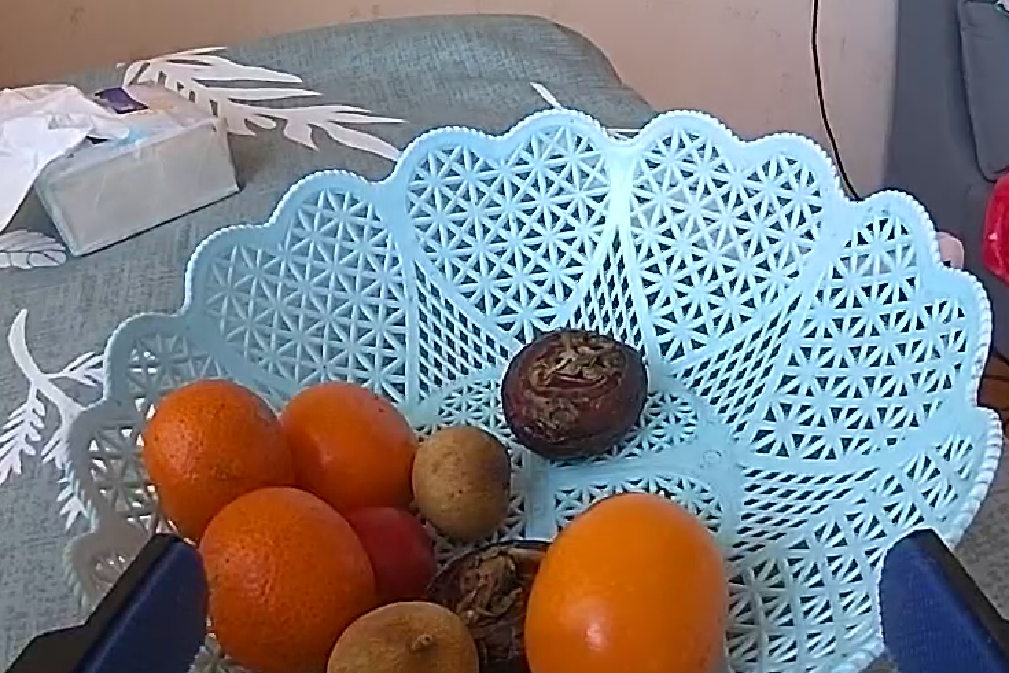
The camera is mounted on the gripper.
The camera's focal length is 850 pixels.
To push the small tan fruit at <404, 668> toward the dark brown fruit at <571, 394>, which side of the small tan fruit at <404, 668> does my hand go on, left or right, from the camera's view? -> left
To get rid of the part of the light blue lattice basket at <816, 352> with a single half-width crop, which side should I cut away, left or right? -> right
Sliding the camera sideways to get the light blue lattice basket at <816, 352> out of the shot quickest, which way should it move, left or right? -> left
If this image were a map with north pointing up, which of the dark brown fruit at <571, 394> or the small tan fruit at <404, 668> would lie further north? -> the dark brown fruit
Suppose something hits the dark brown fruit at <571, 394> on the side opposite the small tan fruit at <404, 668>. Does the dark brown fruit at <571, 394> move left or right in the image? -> left
